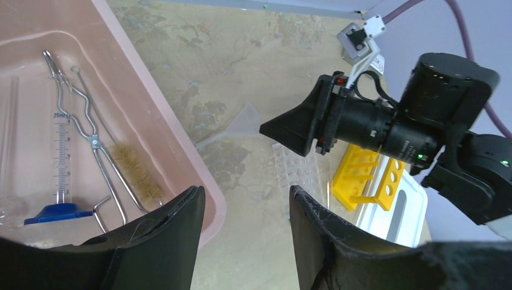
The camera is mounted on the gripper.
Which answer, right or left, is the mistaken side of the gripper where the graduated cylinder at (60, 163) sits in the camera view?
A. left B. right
B.

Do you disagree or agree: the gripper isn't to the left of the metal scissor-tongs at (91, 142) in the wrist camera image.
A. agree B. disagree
A.

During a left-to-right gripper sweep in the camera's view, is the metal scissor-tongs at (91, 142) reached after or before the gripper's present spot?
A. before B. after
A.

